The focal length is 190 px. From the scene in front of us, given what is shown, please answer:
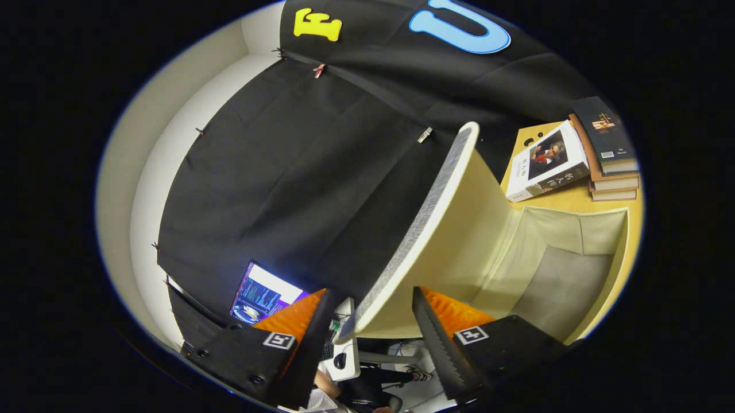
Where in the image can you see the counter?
[574, 201]

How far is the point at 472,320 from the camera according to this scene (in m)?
0.078

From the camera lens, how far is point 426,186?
889 mm

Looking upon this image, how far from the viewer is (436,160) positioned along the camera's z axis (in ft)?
2.953

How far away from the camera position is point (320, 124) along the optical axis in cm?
81.9

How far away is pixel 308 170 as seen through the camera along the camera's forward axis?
0.795 m

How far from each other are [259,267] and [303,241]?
24.3 centimetres

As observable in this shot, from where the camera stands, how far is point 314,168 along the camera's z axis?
80.0cm

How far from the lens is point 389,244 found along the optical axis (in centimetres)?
86.2

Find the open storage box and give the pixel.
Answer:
(574, 252)

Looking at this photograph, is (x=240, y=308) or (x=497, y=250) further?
(x=240, y=308)

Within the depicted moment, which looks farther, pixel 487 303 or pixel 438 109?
pixel 438 109

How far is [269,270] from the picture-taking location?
0.626m

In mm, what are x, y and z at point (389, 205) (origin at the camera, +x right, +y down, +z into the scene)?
(75, -44, 862)

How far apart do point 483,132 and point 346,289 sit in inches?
42.68

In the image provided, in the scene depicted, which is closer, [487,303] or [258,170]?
[487,303]

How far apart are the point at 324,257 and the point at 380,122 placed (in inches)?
32.10

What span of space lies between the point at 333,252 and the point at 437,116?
0.914 m

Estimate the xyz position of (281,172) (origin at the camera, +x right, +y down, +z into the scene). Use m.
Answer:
(-0.422, -0.222, 0.783)
